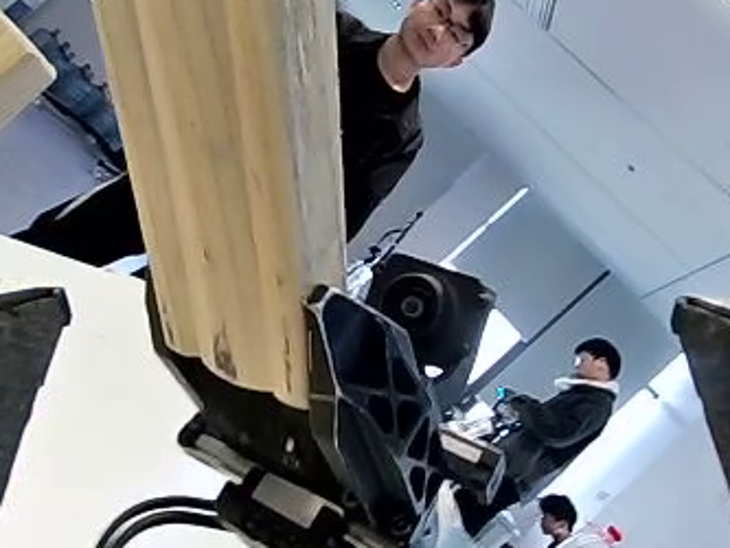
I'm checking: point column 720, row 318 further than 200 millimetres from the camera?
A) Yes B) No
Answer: B) No
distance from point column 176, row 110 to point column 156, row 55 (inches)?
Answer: 0.4 inches
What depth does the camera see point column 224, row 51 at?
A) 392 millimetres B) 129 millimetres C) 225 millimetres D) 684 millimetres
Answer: B) 129 millimetres
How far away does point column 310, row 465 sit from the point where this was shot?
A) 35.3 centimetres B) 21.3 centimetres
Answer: B) 21.3 centimetres
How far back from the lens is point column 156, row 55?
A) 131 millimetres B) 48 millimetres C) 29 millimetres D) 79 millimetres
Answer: A) 131 millimetres
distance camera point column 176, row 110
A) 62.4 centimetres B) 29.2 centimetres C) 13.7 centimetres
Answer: C) 13.7 centimetres
